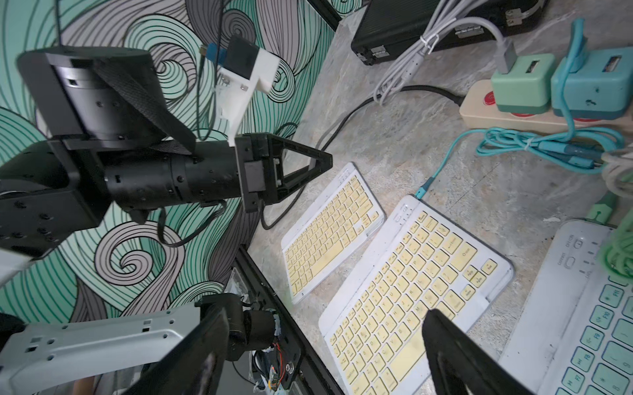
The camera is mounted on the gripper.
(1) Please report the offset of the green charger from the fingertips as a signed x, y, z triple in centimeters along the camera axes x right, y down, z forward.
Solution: (18.1, -14.0, 10.6)
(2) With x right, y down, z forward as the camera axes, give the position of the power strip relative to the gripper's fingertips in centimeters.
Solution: (18.5, -14.1, 16.6)
